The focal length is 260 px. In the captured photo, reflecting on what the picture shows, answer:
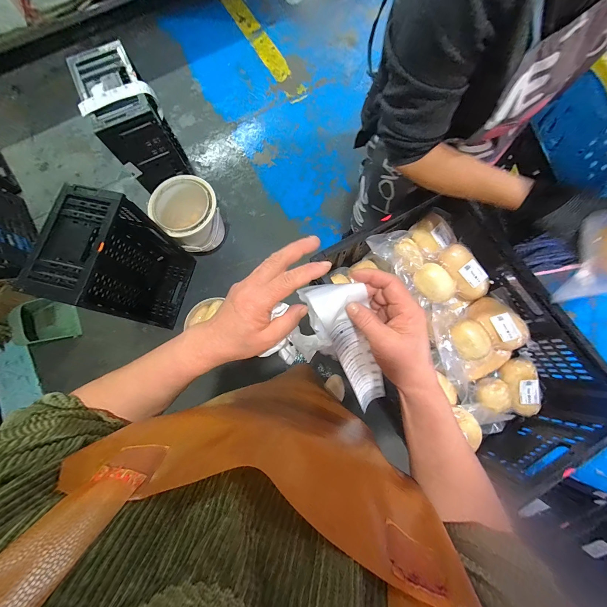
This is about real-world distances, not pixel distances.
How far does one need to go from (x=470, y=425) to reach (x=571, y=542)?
0.63m

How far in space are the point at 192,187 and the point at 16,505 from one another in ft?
4.39

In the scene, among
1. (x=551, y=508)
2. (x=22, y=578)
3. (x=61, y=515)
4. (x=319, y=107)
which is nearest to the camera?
(x=22, y=578)

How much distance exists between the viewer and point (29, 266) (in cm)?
82.6

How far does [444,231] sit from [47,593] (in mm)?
776

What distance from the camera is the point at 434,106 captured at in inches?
14.53

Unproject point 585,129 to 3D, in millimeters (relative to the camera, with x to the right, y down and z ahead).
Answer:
(609, -378, 570)

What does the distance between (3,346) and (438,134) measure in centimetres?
194.2

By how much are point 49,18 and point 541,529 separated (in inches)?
138.68

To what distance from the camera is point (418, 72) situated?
0.34 m

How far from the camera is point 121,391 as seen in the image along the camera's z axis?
294mm

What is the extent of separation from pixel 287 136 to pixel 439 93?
1553 mm

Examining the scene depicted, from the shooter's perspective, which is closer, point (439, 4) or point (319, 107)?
point (439, 4)

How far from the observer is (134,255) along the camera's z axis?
51.13 inches

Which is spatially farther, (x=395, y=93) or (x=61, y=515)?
(x=395, y=93)

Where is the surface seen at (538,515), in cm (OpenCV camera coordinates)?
(82.4, 74.4, 92.2)

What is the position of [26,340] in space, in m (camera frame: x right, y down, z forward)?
(-1.375, 0.186, 1.304)

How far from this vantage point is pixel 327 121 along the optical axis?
5.446ft

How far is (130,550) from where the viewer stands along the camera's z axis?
151mm

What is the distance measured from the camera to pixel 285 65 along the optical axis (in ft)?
5.84

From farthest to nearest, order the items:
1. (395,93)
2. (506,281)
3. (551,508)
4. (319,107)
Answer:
(319,107) > (551,508) > (506,281) > (395,93)

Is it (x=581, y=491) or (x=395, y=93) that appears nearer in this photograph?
(x=395, y=93)

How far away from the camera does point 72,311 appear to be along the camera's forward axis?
1345 millimetres
